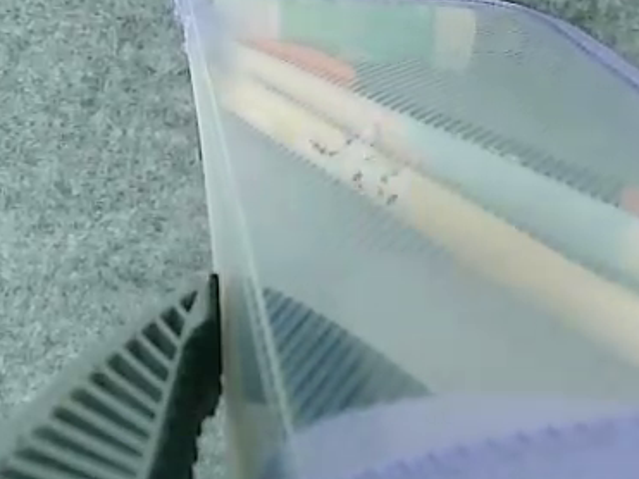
Prompt: How far from the camera would you say the mint marker located at x=545, y=202 is? In centimeters, please. Leave out the unit.
Response: 22.2

Prompt: please estimate depth for the spot at pixel x=69, y=131
In centimeters, please. Leave out the unit.
Response: 25.1

Prompt: What's the range from the camera to the spot at pixel x=264, y=136? In centimeters, please. Leave out the unit.
Response: 21.6

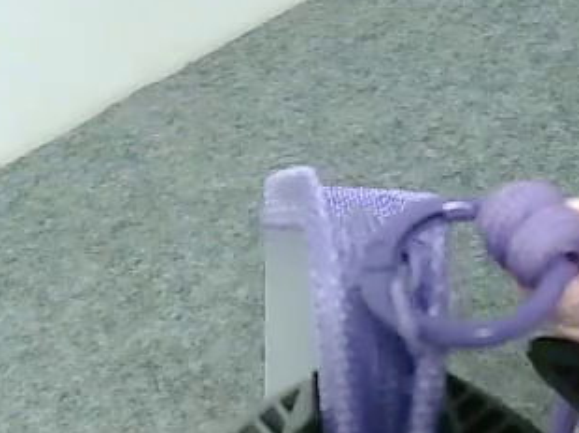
Prompt: How far from the camera would you say the pouch located at x=363, y=299 is? In centimeters, please. Leave out the unit.
Response: 11.7

Prompt: please estimate depth for the spot at pixel x=8, y=90
In centimeters, please. Leave out the unit.
Response: 50.6

Prompt: What's the range from the camera to the spot at pixel x=245, y=32? In centimeters, please. Leave out the unit.
Response: 60.0

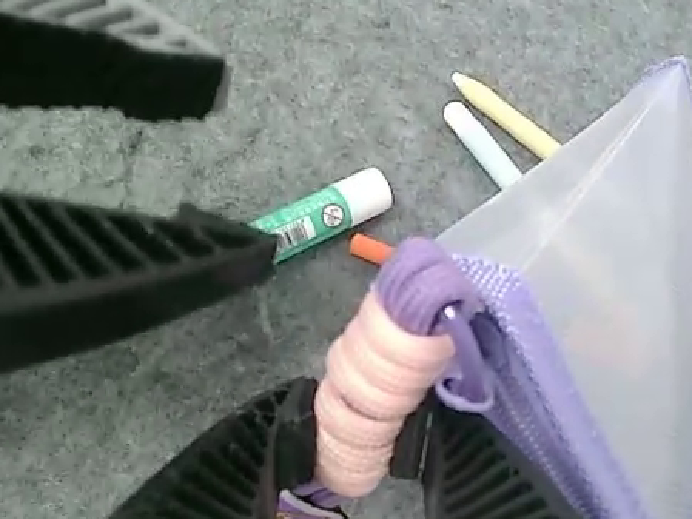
Prompt: How far from the camera would you say the spot at pixel x=117, y=388 is? In centimeters, please. Leave out the unit.
Response: 26.9

Prompt: please estimate depth for the spot at pixel x=26, y=39
In centimeters, please. Leave out the unit.
Response: 11.0

Prompt: What's the range from the camera to the spot at pixel x=671, y=59? In centimeters, please. Leave out the unit.
Response: 37.7

